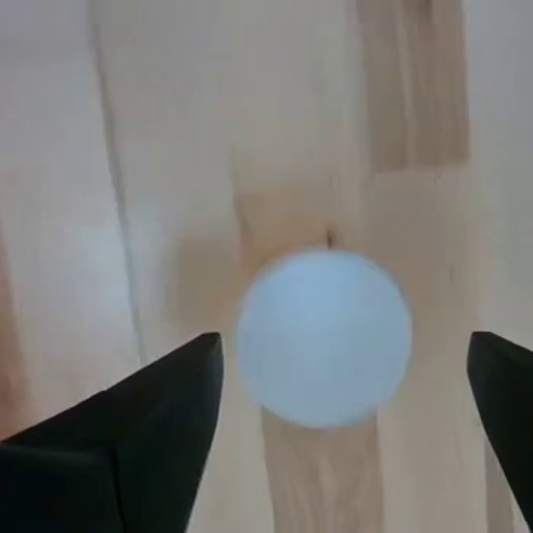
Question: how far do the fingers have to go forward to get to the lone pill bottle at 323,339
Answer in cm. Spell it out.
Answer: One centimetre.

